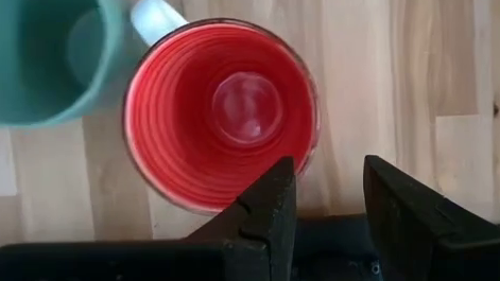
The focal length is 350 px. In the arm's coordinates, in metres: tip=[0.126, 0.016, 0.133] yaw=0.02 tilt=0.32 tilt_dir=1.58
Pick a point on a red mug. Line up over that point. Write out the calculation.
Red mug: pixel (222, 117)
Where the gripper would land: (314, 129)
Gap right in the image ≈ -0.062 m
Gap up in the image ≈ 0.011 m
Image right, in the arm's axes = (cos(yaw), sin(yaw)) = (cos(0.02), sin(0.02)) = (1.000, 0.020)
Image up, in the arm's axes = (-sin(yaw), cos(yaw)) = (-0.020, 1.000)
Move = gap right × image right + gap up × image up = -0.062 × (1.000, 0.020) + 0.011 × (-0.020, 1.000) = (-0.062, 0.010) m
Target = tip + move = (0.126, 0.016) + (-0.062, 0.010) = (0.064, 0.026) m
Length of the move = √((-0.062)² + 0.010²) = 0.063 m
Already lined up (within 0.02 m)? 0.063 ≥ 0.02, so no
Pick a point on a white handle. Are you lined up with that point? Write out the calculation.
White handle: pixel (158, 20)
Where the gripper would land: (314, 129)
Gap right in the image ≈ -0.079 m
Gap up in the image ≈ 0.061 m
Image right, in the arm's axes = (cos(yaw), sin(yaw)) = (cos(0.02), sin(0.02)) = (1.000, 0.020)
Image up, in the arm's axes = (-sin(yaw), cos(yaw)) = (-0.020, 1.000)
Move = gap right × image right + gap up × image up = -0.079 × (1.000, 0.020) + 0.061 × (-0.020, 1.000) = (-0.080, 0.059) m
Target = tip + move = (0.126, 0.016) + (-0.080, 0.059) = (0.046, 0.075) m
Length of the move = √((-0.080)² + 0.059²) = 0.099 m
Lined up (within 0.02 m)? 0.099 ≥ 0.02, so no
